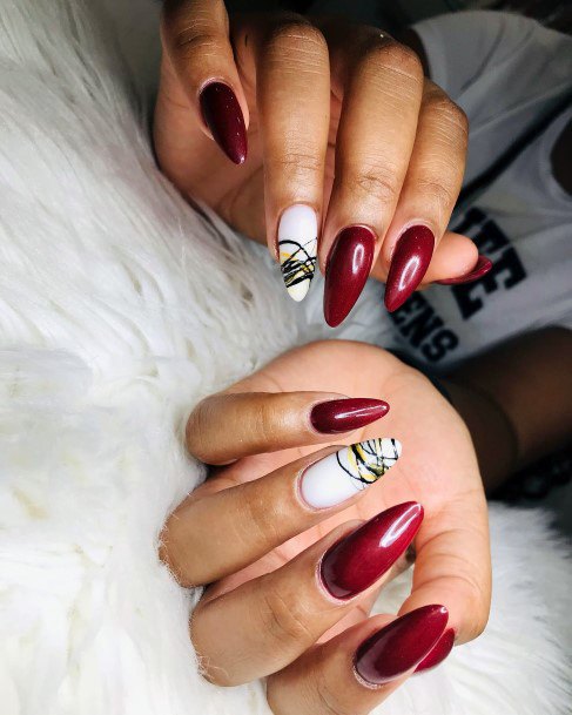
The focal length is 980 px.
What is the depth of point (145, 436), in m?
0.216
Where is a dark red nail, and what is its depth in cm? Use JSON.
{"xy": [370, 550], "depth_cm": 19.4}
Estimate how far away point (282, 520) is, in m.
0.197
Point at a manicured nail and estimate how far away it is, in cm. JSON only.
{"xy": [348, 471], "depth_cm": 19.7}
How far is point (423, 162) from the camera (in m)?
0.215
